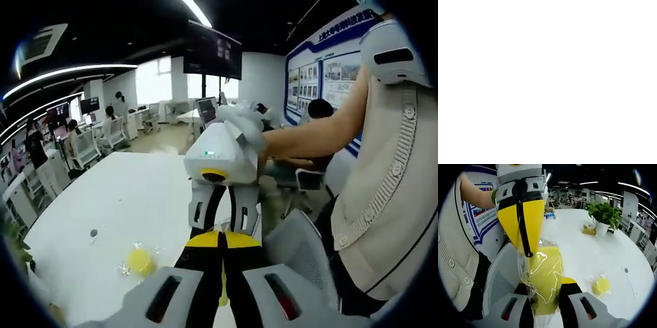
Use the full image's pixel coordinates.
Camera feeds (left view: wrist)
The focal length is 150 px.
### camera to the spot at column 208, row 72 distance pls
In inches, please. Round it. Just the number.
31

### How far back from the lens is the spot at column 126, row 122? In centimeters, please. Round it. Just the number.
301

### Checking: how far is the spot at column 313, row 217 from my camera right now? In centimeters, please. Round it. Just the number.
135

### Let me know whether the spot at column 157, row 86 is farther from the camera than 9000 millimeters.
No

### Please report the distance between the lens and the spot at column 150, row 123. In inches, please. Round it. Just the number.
170

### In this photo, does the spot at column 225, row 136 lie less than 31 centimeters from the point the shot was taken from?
Yes

